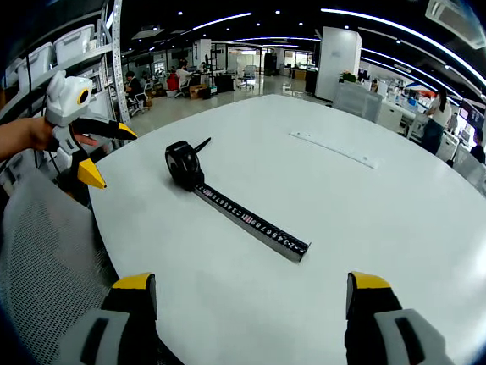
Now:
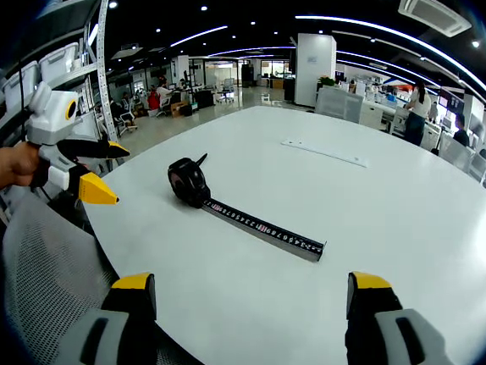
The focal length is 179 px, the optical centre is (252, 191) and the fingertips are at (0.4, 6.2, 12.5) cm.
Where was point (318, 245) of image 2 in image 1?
[301, 245]
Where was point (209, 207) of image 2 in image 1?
[200, 191]
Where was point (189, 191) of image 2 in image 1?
[182, 174]
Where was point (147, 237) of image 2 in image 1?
[140, 219]
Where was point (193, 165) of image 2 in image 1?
[188, 148]
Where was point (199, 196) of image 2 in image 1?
[193, 179]
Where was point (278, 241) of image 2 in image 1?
[261, 235]
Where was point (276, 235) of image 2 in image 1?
[260, 228]
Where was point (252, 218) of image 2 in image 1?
[239, 207]
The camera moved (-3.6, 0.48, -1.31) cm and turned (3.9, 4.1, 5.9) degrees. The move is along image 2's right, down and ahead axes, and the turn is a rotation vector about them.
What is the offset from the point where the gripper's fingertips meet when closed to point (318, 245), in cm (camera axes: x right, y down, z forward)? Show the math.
Match in image 1: (301, 245)
Lens distortion: too large to triangulate
Estimated depth ≈ 24.6 cm
Right of the camera ≈ 9.7 cm
Down from the camera ≈ 8.1 cm
From the fingertips = (right, down, depth) - fingertips = (9.7, 8.1, 24.6) - (0.4, 6.2, 12.5) = (9.3, 1.9, 12.1) cm
Would closing now pinch that exact spot? no
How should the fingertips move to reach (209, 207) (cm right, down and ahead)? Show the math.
Match in image 1: (200, 191)
Lens distortion: small
Corrected for the turn = (200, 191) rotated by (-3.9, -4.1, -5.9) degrees = (187, 210)
Parallax in x = 187 - 209 = -22 px
Pixels from centre = 187 - 252 = -65 px
Depth = (focal length × move right - pixels from centre × move ahead) / parallax = (179 × (-3.6) - (-65) × (-1.31)) / (-22) = (-644.4 - 85.15) / (-22) = -729.55 / (-22) = 33.2 cm
Right of the camera ≈ -8.2 cm
Down from the camera ≈ 3.0 cm
From the fingertips = (right, down, depth) - fingertips = (-8.2, 3.0, 33.2) - (0.4, 6.2, 12.5) = (-8.6, -3.2, 20.7) cm
Would closing now pinch that exact spot? no
